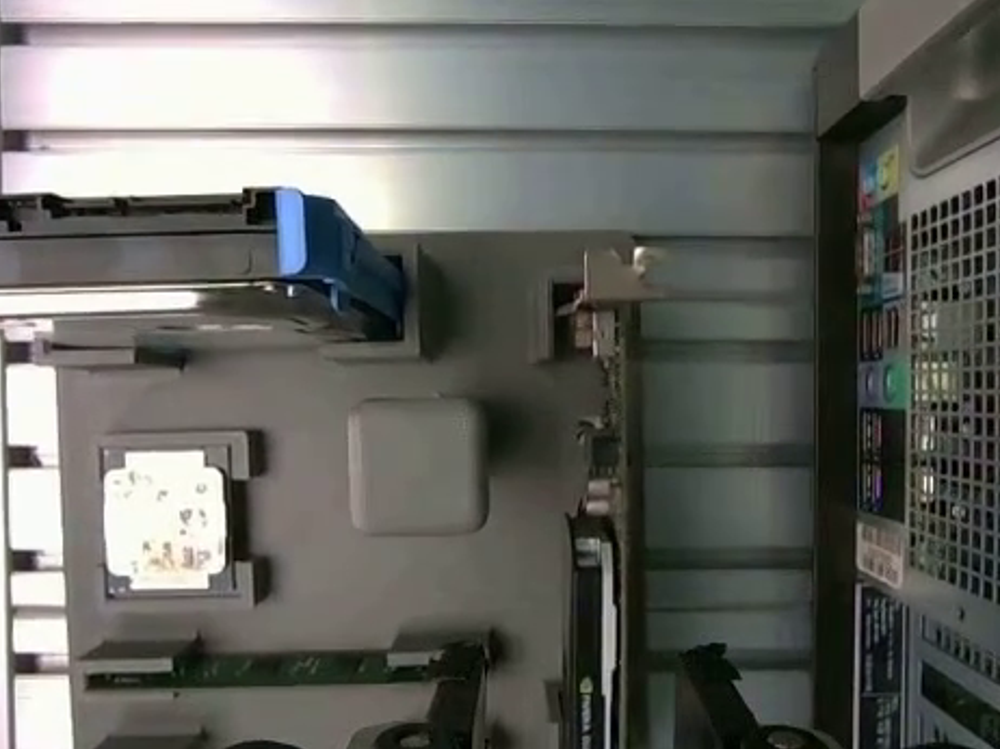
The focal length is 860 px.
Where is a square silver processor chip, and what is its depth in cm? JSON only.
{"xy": [169, 498], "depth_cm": 30.6}
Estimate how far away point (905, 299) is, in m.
0.27
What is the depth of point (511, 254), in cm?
31.9
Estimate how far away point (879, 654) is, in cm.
31.2
